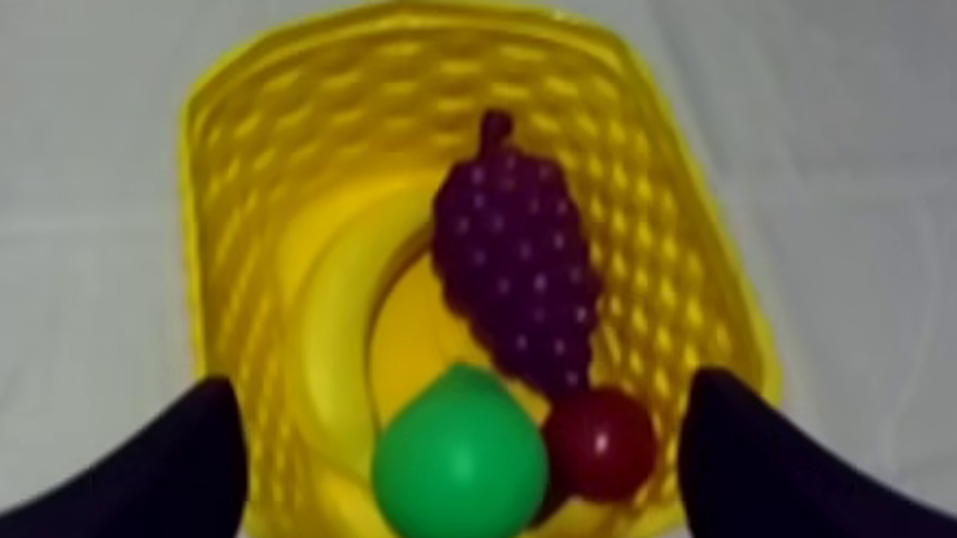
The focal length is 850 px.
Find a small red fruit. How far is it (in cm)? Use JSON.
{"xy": [598, 425], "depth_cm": 30.7}
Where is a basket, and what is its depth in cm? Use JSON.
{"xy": [332, 112], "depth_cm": 35.0}
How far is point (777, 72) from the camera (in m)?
0.48
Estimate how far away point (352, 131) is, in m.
0.36
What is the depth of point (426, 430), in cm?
27.8
